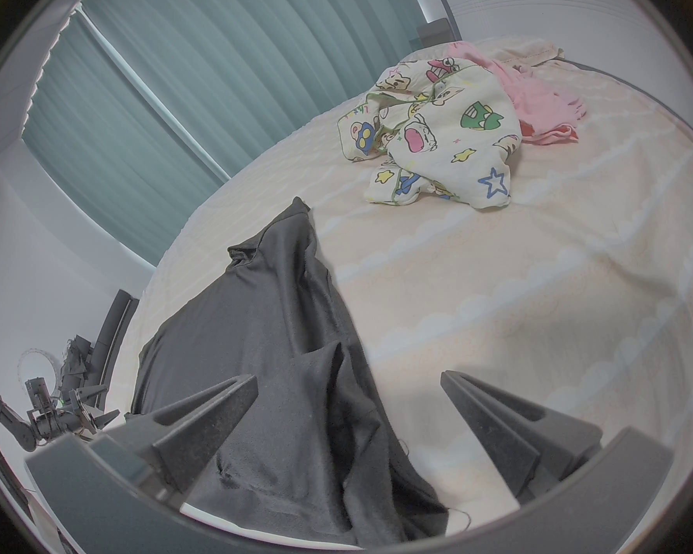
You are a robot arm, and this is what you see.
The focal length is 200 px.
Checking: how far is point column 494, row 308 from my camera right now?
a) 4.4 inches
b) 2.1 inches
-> a
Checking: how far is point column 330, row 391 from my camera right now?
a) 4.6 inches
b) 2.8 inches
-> a
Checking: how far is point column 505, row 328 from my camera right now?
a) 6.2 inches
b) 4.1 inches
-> b
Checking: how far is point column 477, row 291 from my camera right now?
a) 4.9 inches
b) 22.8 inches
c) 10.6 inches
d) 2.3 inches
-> a
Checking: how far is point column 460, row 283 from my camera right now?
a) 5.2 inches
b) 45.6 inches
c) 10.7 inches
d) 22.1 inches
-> a
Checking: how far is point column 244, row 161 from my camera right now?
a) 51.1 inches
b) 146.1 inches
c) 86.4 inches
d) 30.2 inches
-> a
